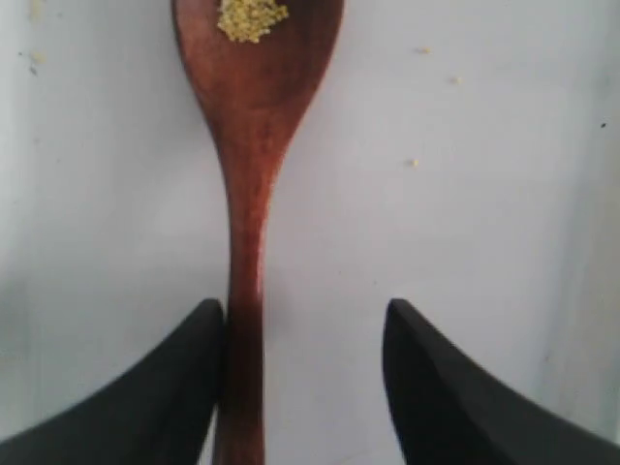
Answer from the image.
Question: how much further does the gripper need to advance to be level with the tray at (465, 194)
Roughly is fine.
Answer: Around 3 centimeters forward.

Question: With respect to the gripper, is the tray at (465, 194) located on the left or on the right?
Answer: Right.

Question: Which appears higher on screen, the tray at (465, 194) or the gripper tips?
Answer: The tray at (465, 194) is higher in the image.

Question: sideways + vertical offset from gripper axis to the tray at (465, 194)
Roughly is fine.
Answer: Go 5 centimeters right and 3 centimeters up.

